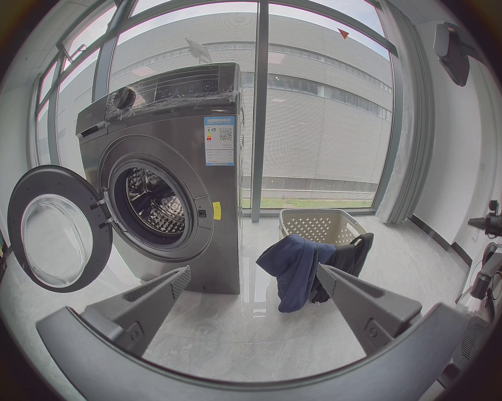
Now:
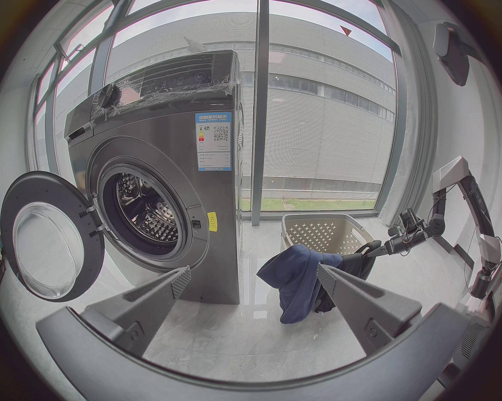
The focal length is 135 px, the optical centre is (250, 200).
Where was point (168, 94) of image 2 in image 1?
[181, 99]
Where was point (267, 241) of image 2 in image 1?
[266, 237]
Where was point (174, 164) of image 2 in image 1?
[184, 160]
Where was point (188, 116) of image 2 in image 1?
[197, 119]
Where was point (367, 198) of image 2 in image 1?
[365, 198]
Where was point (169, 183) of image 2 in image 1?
[179, 177]
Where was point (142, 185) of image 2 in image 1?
[148, 182]
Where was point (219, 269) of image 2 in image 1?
[221, 257]
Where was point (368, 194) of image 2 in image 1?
[366, 193]
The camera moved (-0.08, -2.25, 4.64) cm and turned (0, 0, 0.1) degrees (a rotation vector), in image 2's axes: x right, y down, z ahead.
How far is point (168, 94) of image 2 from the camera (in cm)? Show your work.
Same point in image 1: (181, 99)
Lens distortion: too large to triangulate
Depth by eye ≈ 18.3 cm
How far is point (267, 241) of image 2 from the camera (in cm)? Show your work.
Same point in image 1: (266, 237)
Lens distortion: small
Corrected for the turn = (266, 237) rotated by (0, 0, -0.1) degrees = (266, 237)
Disparity in y = 237 - 241 = -4 px, too small to triangulate
Depth by eye ≈ 95.2 cm
